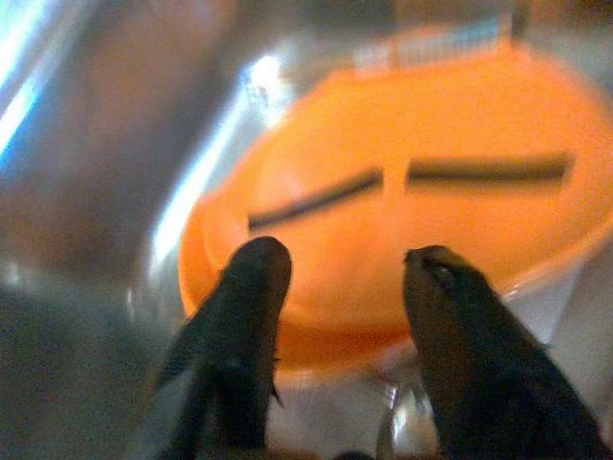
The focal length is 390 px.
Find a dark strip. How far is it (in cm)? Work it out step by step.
Pixel: (371, 179)
Endpoints: (249, 226), (382, 175)
Size in the image = √((382 − 249)² + (226 − 175)²) = 142 px
Actual size ≈ 9.3 cm
Distance from the camera = focal length × actual size / size in the image = 390 × 9.3 / 142 = 25.5 cm
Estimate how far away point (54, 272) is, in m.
0.262
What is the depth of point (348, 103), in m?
0.303
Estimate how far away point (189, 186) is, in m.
0.338
